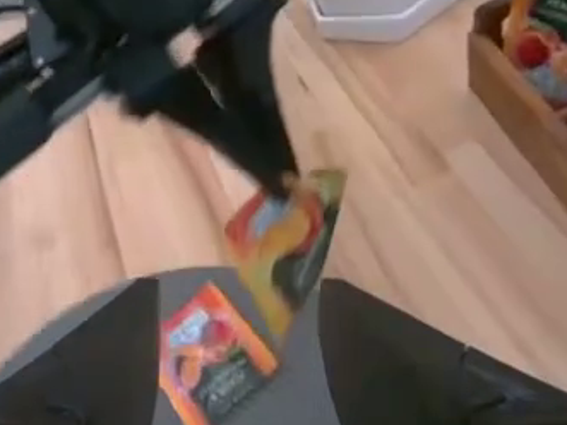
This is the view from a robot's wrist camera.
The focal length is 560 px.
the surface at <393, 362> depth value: 81mm
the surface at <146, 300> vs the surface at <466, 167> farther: The surface at <466, 167>
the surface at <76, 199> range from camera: 452mm
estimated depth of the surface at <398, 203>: 368mm
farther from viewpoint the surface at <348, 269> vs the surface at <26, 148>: The surface at <348, 269>
